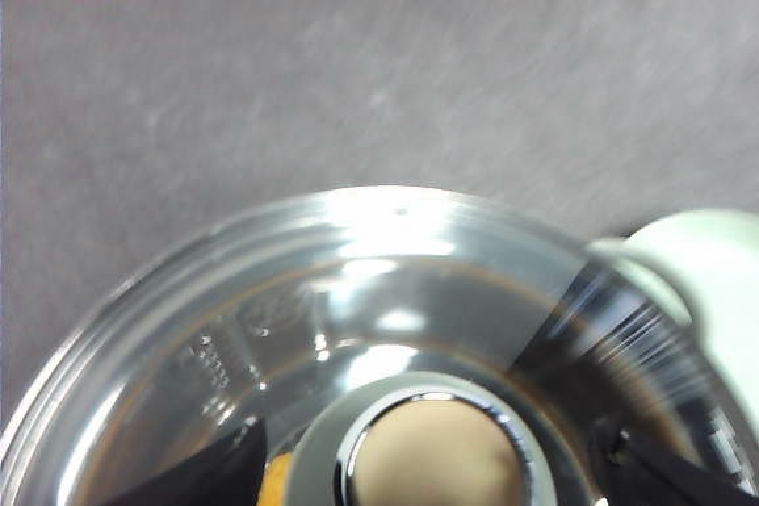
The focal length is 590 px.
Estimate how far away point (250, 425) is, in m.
0.128
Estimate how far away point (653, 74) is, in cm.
51.1
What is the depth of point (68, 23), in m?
0.442
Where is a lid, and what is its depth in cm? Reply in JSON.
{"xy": [398, 305], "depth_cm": 25.4}
